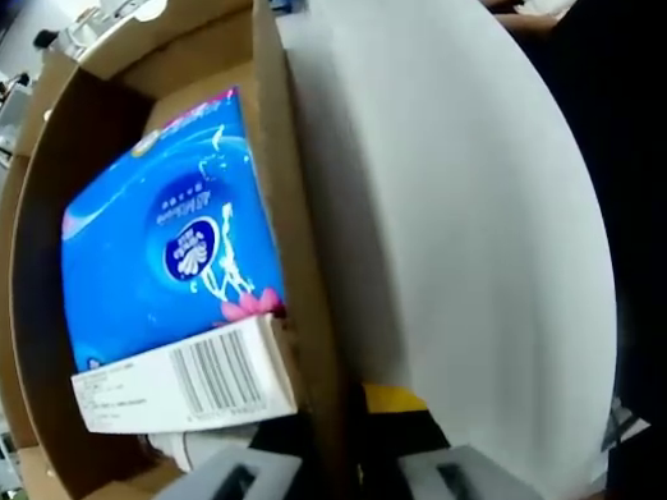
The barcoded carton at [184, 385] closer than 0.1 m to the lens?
Yes
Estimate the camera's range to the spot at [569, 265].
11.9 cm
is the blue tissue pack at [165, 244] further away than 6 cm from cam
Yes
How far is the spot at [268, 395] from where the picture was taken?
6.1 cm
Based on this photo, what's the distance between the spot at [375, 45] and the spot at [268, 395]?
23.0 cm
